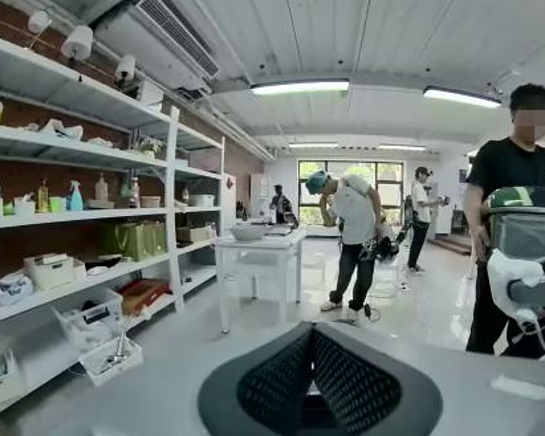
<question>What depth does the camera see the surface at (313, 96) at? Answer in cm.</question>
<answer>Close to 298.1 cm.</answer>
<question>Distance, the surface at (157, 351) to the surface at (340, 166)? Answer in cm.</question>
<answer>About 500.0 cm.</answer>
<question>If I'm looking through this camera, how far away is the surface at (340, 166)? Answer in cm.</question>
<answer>Estimated at 485.3 cm.</answer>
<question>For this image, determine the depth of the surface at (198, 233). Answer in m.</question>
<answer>Around 2.378 m.</answer>
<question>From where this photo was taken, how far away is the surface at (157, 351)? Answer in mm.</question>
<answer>Roughly 1256 mm from the viewpoint.</answer>
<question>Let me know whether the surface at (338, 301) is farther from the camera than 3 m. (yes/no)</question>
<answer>no</answer>
